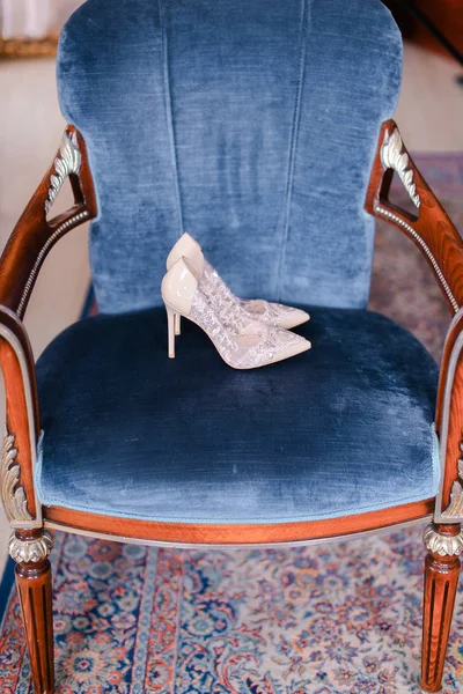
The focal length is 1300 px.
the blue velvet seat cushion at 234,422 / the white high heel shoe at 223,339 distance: 0.18 metres
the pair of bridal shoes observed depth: 1.90 metres
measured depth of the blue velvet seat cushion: 1.69 metres
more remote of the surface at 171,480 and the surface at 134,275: The surface at 134,275
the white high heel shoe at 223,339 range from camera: 1.83 metres
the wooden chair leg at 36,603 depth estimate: 1.74 metres
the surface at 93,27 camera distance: 1.89 metres
